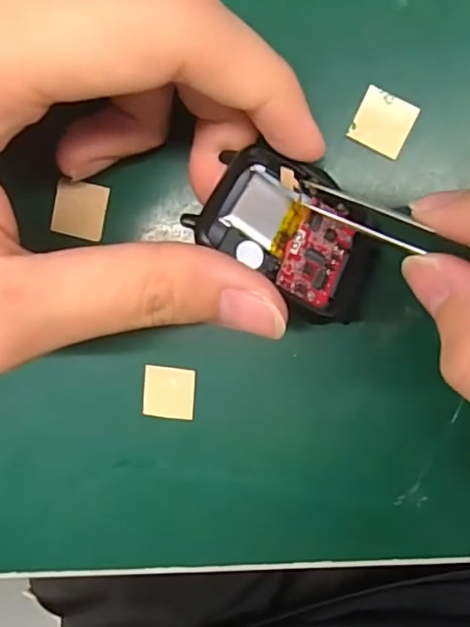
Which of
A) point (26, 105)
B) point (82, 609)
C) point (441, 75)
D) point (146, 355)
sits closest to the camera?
point (26, 105)

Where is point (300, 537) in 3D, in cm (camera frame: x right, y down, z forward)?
(2.0, 6.9, 16.7)

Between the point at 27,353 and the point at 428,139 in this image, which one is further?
the point at 428,139

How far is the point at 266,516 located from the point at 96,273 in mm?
92

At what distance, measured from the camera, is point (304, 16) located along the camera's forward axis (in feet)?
0.499

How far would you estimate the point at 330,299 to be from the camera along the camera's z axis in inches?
5.62

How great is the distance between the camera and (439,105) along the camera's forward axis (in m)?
0.149

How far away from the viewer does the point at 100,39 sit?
4.06 inches

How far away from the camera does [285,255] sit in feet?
0.469

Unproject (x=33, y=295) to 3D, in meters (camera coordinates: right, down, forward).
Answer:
(-0.042, -0.004, 0.122)

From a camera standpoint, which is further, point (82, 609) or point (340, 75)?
point (82, 609)

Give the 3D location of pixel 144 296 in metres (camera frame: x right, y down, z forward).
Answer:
(-0.020, -0.004, 0.127)

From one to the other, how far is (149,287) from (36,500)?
9.6 centimetres

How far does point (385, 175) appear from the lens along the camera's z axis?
15.2cm

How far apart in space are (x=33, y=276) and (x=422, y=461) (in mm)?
118

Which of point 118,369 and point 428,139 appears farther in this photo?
point 118,369

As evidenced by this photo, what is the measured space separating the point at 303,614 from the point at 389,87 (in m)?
0.313

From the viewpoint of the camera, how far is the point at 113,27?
0.102 meters

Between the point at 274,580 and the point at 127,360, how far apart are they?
0.901ft

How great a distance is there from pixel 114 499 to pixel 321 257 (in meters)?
0.100

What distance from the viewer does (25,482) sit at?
181 millimetres

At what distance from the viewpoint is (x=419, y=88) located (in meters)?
0.150

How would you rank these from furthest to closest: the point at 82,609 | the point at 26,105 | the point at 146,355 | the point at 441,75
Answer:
the point at 82,609 → the point at 146,355 → the point at 441,75 → the point at 26,105
